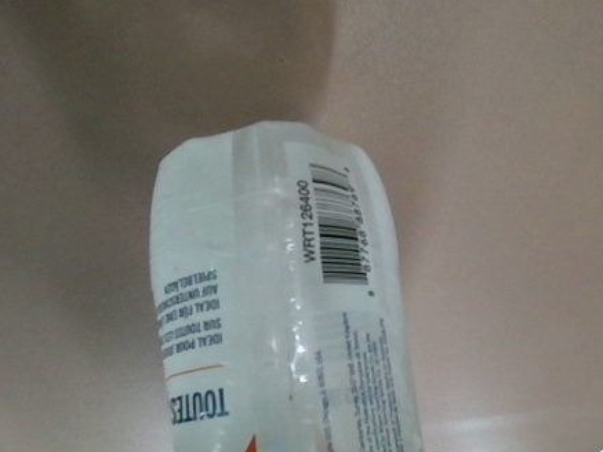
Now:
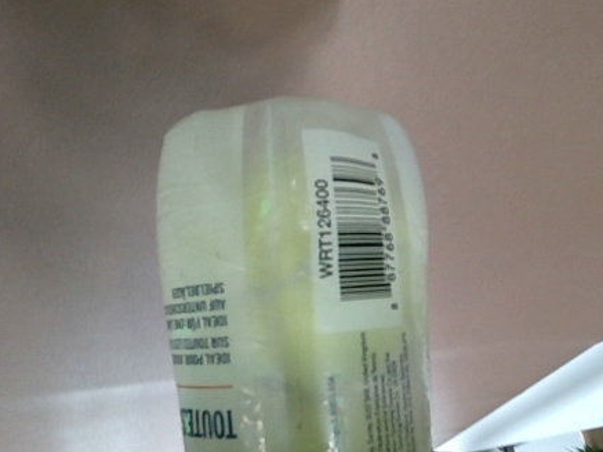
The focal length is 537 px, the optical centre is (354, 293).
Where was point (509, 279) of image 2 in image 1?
[534, 342]
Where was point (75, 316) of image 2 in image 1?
[115, 385]
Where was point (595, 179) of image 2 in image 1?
[598, 239]
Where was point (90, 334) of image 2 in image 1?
[130, 402]
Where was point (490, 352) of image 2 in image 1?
[533, 420]
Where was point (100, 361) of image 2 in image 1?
[141, 430]
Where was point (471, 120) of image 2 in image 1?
[455, 190]
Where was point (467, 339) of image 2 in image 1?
[503, 407]
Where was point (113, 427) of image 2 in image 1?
out of view
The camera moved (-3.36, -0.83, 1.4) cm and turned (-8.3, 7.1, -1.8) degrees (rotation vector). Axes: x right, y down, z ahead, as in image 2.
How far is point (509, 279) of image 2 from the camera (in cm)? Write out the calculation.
Same point in image 1: (534, 342)
Lens distortion: small
Corrected for the turn = (534, 342) rotated by (8.3, -7.1, 1.8) degrees = (462, 268)
Shift in x = 462 - 509 = -47 px
Pixels from centre = 462 - 354 = 108 px
Depth = (focal length * move right - pixels from centre * move ahead) / shift = (537 * (-3.36) - 108 * 1.4) / (-47) = (-1804.32 - 151.2) / (-47) = -1955.52 / (-47) = 41.6 cm
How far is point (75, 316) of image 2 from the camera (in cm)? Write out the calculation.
Same point in image 1: (115, 385)
Lens distortion: small
Corrected for the turn = (115, 385) rotated by (8.3, -7.1, 1.8) degrees = (32, 301)
Shift in x = 32 - 75 = -43 px
Pixels from centre = 32 - 354 = -322 px
Depth = (focal length * move right - pixels from centre * move ahead) / shift = (537 * (-3.36) - (-322) * 1.4) / (-43) = (-1804.32 - (-450.8)) / (-43) = -1353.52 / (-43) = 31.5 cm
